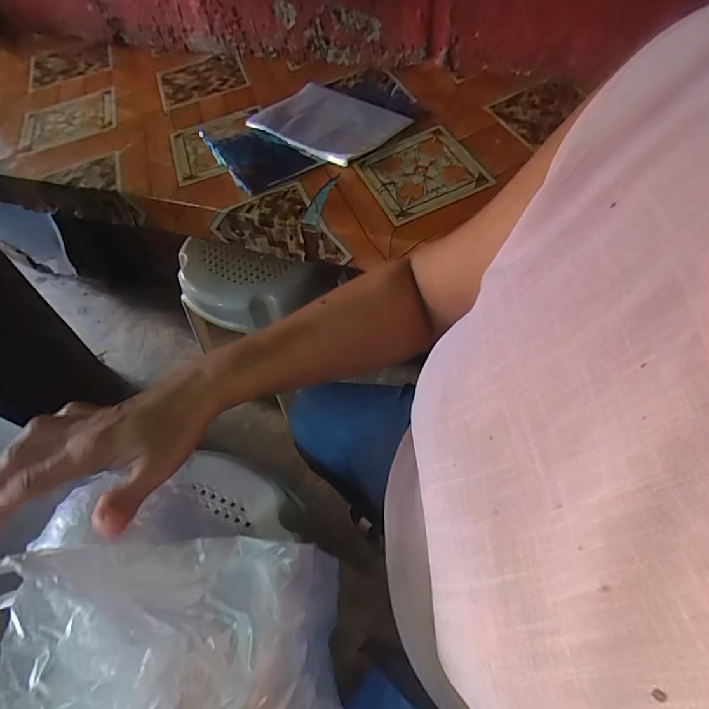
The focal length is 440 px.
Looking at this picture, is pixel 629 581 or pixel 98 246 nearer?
pixel 629 581

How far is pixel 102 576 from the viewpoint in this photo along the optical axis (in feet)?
0.752

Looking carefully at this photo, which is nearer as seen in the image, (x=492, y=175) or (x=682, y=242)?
(x=682, y=242)

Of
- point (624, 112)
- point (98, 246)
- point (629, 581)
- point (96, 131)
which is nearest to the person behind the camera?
point (629, 581)

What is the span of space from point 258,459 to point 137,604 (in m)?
0.343

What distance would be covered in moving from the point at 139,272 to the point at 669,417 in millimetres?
1573

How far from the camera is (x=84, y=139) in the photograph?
652 millimetres

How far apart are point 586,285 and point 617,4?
0.676m

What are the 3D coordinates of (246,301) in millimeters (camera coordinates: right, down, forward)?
(-203, -100, 827)

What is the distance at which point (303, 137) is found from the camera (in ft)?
2.008

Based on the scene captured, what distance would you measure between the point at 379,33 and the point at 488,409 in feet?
2.441

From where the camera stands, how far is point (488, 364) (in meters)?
0.225

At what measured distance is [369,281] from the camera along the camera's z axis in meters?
0.380

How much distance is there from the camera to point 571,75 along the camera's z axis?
0.651 m

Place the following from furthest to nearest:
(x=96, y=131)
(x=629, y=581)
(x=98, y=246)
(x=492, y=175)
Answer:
(x=98, y=246)
(x=96, y=131)
(x=492, y=175)
(x=629, y=581)

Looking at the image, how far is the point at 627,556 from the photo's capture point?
147 mm

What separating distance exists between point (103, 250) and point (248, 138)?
939 millimetres

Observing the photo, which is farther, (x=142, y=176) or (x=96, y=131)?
(x=96, y=131)

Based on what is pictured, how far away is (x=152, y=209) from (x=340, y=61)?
17.62 inches

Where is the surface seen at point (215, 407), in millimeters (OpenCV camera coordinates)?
(-96, 37, 305)

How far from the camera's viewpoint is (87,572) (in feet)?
0.736

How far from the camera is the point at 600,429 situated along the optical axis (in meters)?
0.168

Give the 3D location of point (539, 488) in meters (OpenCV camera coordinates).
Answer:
(0.079, 0.058, 0.188)
